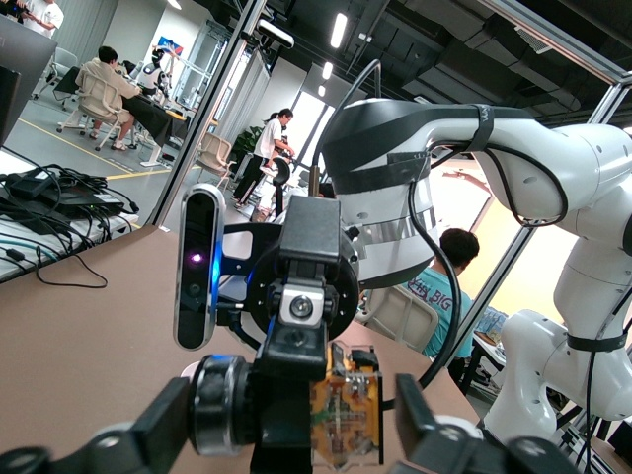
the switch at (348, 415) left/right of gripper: Right
